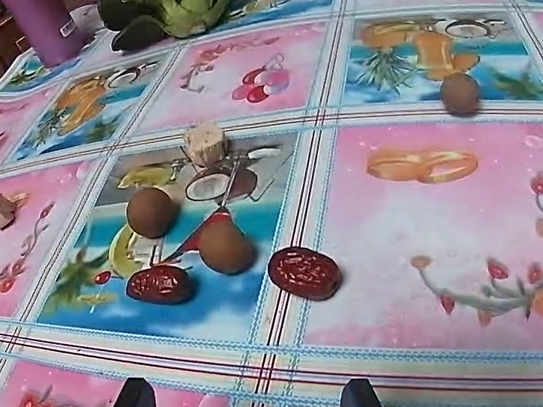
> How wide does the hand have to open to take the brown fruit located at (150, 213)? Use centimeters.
2.5 cm
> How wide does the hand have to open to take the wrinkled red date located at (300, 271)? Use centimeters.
1.8 cm
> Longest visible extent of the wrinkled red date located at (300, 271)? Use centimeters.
2.9 cm
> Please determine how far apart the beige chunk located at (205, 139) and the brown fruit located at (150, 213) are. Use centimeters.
5.6 cm
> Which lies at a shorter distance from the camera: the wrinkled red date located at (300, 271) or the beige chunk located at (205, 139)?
The wrinkled red date
